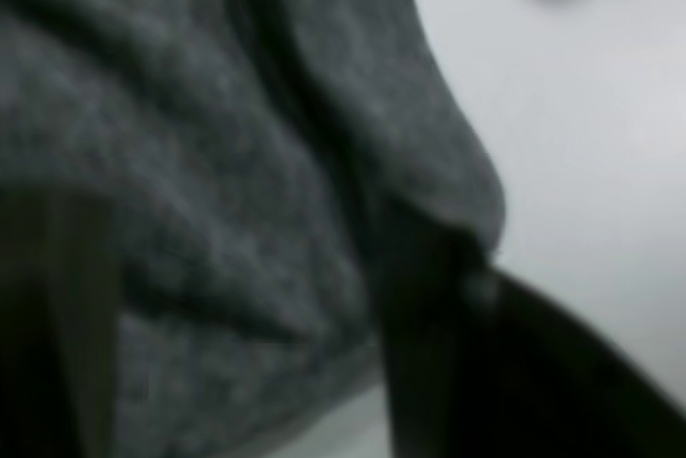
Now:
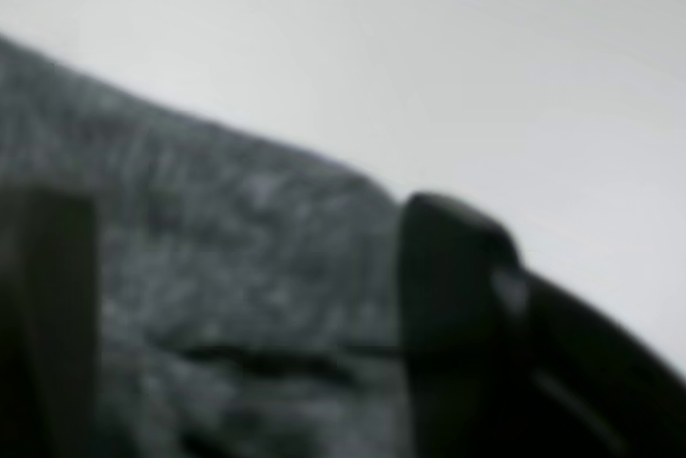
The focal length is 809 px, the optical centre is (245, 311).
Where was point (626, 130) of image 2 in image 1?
out of view
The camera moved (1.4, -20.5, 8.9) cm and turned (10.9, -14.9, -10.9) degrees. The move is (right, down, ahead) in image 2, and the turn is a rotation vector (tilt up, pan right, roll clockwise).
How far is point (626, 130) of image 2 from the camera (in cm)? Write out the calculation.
Same point in image 1: out of view, so can't triangulate
Depth ≈ 16.1 cm
